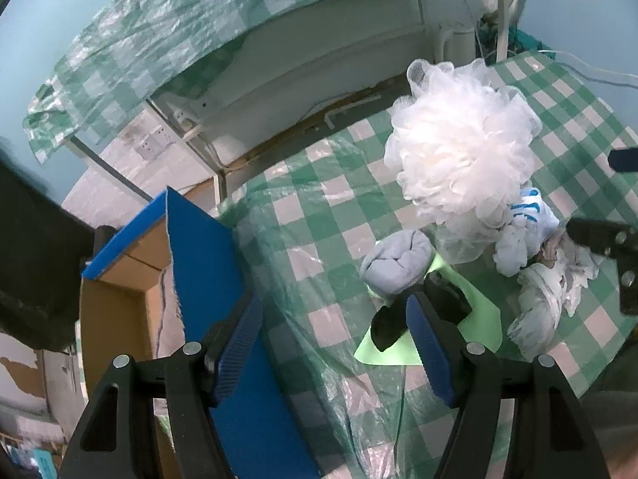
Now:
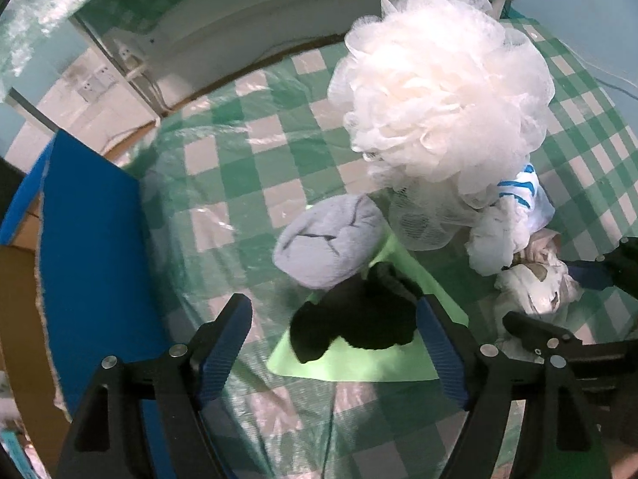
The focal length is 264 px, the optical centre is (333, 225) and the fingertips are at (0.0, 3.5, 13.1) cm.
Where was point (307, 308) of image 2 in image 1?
[383, 311]
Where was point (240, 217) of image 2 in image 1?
[326, 253]
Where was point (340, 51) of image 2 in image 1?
[383, 120]
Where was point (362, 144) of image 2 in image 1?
[411, 194]
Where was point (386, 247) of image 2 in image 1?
[435, 263]
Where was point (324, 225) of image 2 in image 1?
[392, 251]
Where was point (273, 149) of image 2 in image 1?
[344, 202]
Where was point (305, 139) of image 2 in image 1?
[368, 193]
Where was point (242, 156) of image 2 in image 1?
[321, 208]
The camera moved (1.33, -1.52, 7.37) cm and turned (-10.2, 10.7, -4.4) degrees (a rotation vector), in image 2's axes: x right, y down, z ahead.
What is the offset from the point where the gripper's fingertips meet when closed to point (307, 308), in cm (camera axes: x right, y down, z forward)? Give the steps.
Match in image 1: (383, 311)
Lens distortion: small
With the camera's turn undone = (383, 311) rotated by (10.2, -10.7, 4.4) degrees = (327, 262)
Shift in y = 262 − 308 = -46 px
Pixels from centre = 262 − 225 = 37 px
Depth = (focal length × move down − pixels from centre × move ahead) / shift = (264 × (-1.52) − 37 × 7.37) / (-46) = (-401.28 − 272.69) / (-46) = -673.97 / (-46) = 14.7 cm
Right of the camera ≈ -1.5 cm
Down from the camera ≈ 4.8 cm
Offset = (right, down, depth) − fingertips = (-1.5, 4.8, 14.7) − (0.0, 3.5, 13.1) = (-1.5, 1.3, 1.6) cm
Would closing now pinch that exact spot? maybe
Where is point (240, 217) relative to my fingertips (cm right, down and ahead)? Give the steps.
Match in image 1: (326, 253)
Lens distortion: too large to triangulate
Depth by eye ≈ 18.8 cm
Right of the camera ≈ -6.9 cm
Down from the camera ≈ -0.6 cm
Offset = (right, down, depth) − fingertips = (-6.9, -0.6, 18.8) − (0.0, 3.5, 13.1) = (-6.9, -4.1, 5.7) cm
Would closing now pinch that exact spot? no
